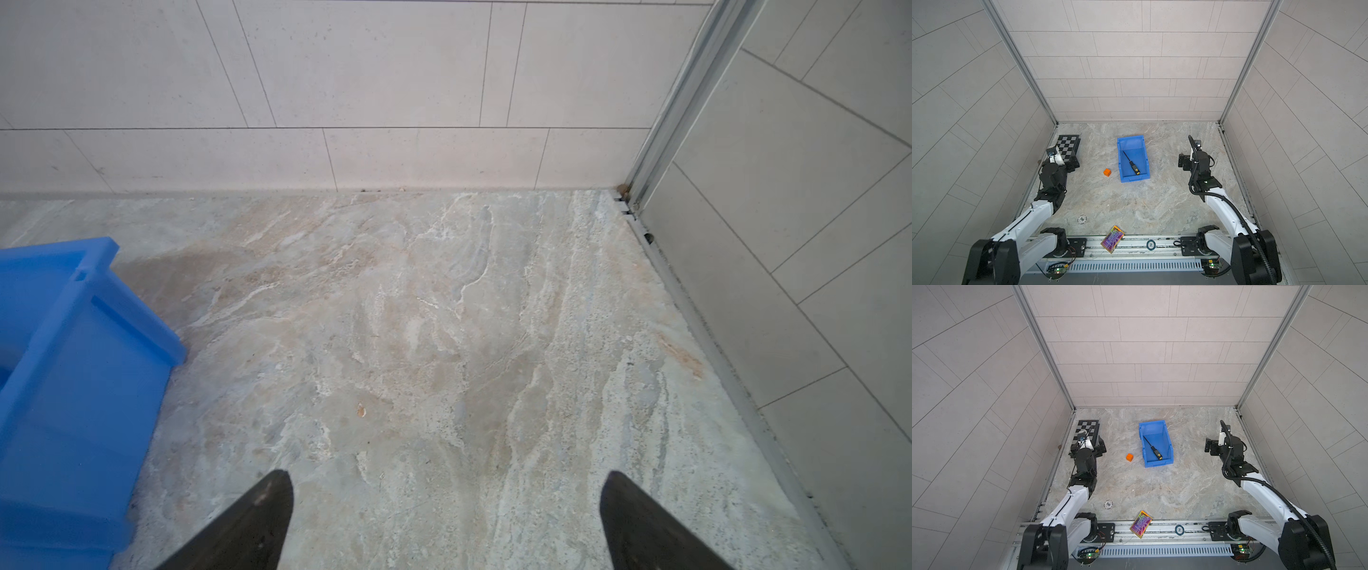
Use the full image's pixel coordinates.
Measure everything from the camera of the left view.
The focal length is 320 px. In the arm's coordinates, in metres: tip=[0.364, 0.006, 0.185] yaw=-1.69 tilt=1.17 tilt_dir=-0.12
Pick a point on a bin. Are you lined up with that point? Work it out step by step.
Bin: at (74, 370)
Spot straight below the gripper: (444, 543)
Gap right in the picture: about -0.241 m
Gap up in the picture: about 0.075 m
Picture right, in the arm's axes = (cos(yaw), sin(yaw)) = (cos(-1.69), sin(-1.69)) = (-0.119, -0.993)
Picture up, in the arm's axes = (-sin(yaw), cos(yaw)) = (0.993, -0.119)
Move = gap right * picture right + gap up * picture up = -0.241 * (-0.119, -0.993) + 0.075 * (0.993, -0.119) = (0.103, 0.230) m
Target = tip + move = (0.364, 0.006) + (0.103, 0.230) = (0.467, 0.236) m
Length of the move = sqrt(0.103^2 + 0.230^2) = 0.252 m
Lined up (within 0.02 m)? 0.252 >= 0.02, so no
